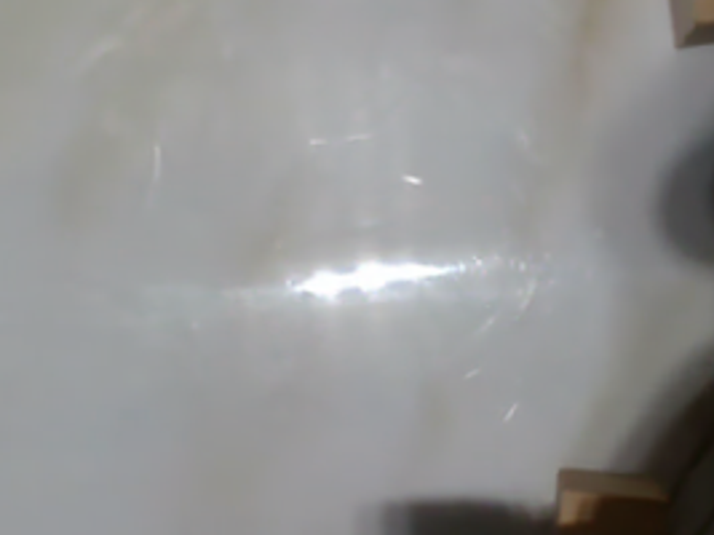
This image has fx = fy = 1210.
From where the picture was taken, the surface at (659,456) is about 23.4cm away.
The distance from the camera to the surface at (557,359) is 23.5cm.
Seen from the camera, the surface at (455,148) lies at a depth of 23.7cm.
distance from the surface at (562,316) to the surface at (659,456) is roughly 3.3cm
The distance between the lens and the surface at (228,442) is 24.5cm.
